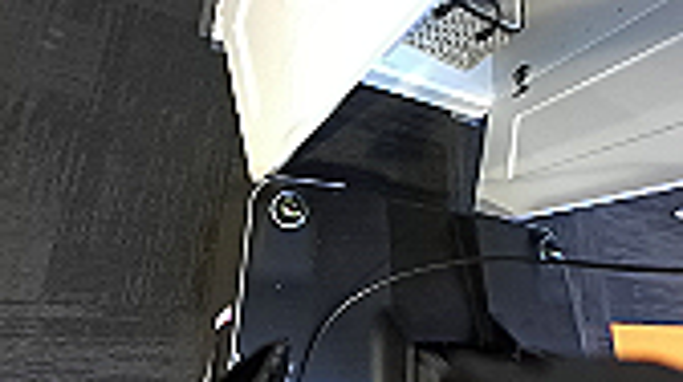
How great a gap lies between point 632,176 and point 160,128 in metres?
0.920

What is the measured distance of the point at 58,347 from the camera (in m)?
0.599

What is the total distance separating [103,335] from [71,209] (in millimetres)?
230

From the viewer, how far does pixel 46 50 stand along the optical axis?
0.690 m

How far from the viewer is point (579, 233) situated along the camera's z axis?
1.183 metres

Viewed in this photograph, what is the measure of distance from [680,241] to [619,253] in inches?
15.69

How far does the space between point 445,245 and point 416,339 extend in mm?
190

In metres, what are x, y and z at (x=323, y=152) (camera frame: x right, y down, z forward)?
(-0.032, -0.118, 0.884)

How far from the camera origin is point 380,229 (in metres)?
0.584

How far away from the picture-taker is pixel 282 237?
505mm

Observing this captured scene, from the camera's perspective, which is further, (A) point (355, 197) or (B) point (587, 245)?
(B) point (587, 245)

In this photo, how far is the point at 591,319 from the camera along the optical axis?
3.679 ft

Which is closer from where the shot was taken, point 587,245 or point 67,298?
point 67,298

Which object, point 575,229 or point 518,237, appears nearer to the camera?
point 518,237

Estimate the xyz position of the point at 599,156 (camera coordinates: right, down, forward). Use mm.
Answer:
(531, -90, 732)

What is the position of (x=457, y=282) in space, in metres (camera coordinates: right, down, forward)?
(0.215, 0.145, 0.650)

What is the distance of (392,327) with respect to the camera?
51.8cm

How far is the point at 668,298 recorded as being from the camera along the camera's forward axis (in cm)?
129.9

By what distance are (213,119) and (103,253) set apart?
339mm

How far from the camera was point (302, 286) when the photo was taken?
19.40 inches

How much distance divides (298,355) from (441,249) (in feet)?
1.099
